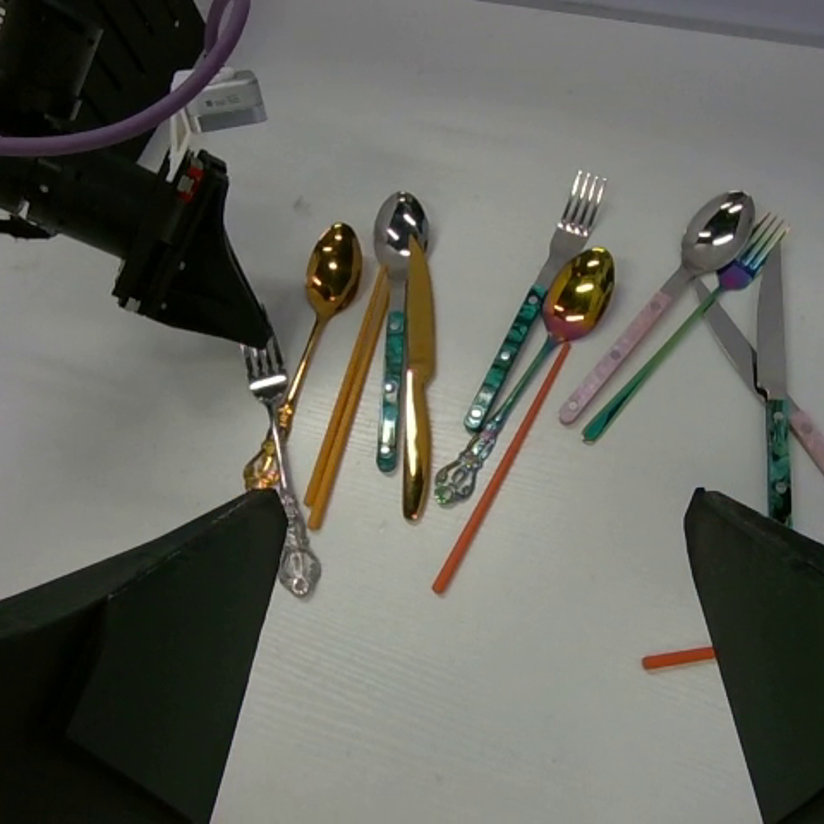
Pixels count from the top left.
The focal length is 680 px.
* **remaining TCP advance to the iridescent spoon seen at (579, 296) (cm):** 26.9
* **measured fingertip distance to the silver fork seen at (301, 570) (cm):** 30.4
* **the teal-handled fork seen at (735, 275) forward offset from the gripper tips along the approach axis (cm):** 29.5
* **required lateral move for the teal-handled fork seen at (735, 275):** right
